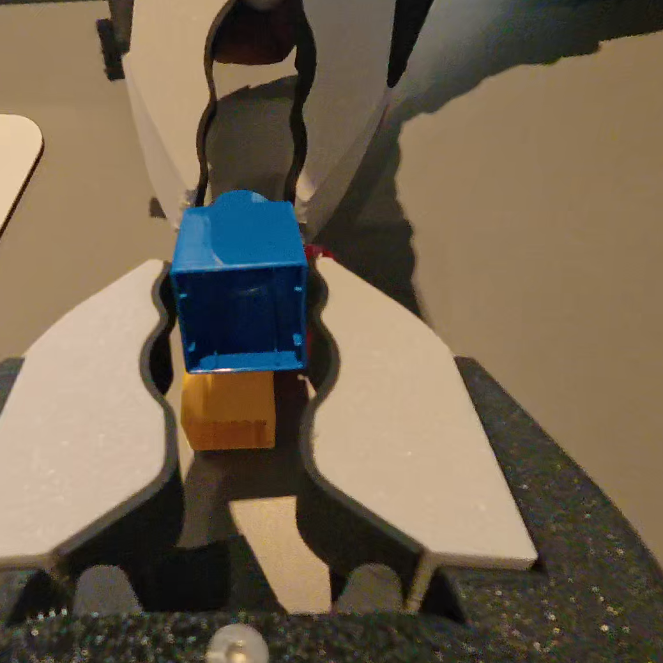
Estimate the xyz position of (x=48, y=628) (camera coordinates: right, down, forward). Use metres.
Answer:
(-0.028, 0.029, 0.048)

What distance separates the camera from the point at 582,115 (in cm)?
28.5

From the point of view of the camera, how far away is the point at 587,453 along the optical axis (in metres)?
0.20

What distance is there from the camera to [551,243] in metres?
0.25

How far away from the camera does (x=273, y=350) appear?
12.7 centimetres

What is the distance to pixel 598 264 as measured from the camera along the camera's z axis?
9.55 inches

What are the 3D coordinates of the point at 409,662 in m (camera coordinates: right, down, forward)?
(0.006, 0.031, 0.052)

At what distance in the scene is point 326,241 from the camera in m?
0.24

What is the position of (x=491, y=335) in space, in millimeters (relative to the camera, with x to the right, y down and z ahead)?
(61, 0, 225)

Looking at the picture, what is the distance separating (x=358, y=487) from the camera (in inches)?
2.85

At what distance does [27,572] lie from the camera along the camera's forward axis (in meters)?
0.06

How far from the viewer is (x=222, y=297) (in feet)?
0.38
